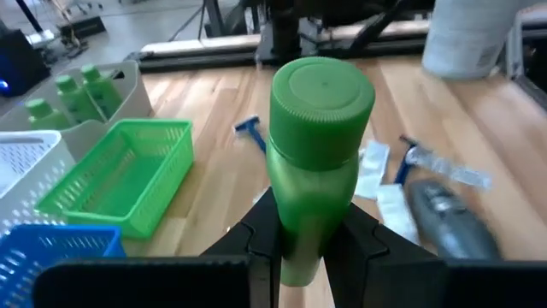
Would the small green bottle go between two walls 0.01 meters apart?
No
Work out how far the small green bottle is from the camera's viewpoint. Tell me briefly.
0.063 meters.
